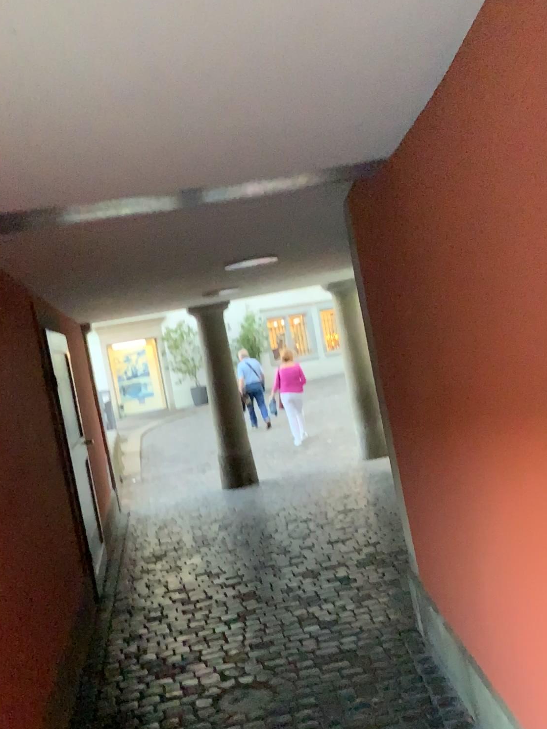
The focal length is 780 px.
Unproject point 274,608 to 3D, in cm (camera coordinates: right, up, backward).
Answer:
(1, -134, -425)

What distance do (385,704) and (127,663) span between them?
1387 millimetres

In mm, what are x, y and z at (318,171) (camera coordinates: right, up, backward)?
(156, 666, -2738)

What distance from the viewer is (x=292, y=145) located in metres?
2.27

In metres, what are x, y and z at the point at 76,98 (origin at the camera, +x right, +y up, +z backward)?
(-0.38, 0.51, -1.52)

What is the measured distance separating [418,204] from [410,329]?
0.51 metres

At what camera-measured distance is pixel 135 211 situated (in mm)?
3093

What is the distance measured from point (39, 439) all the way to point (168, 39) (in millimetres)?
3224

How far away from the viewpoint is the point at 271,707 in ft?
10.0

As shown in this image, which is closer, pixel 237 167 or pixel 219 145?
pixel 219 145

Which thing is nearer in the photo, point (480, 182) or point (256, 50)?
point (256, 50)

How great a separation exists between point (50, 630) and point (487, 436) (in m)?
2.45

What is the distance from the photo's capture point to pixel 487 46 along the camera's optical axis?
4.71ft

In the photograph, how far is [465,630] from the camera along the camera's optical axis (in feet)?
8.90

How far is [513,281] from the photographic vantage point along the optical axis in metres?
1.57

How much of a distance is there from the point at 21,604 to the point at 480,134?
7.89ft

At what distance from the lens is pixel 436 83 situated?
181 cm

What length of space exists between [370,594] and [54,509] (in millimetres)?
1785

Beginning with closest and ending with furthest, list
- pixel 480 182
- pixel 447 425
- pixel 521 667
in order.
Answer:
pixel 480 182
pixel 521 667
pixel 447 425

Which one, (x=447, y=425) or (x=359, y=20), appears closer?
(x=359, y=20)

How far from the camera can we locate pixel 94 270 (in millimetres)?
4584

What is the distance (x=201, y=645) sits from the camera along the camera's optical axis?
385 centimetres

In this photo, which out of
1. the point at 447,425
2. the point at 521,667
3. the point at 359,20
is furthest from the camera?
the point at 447,425
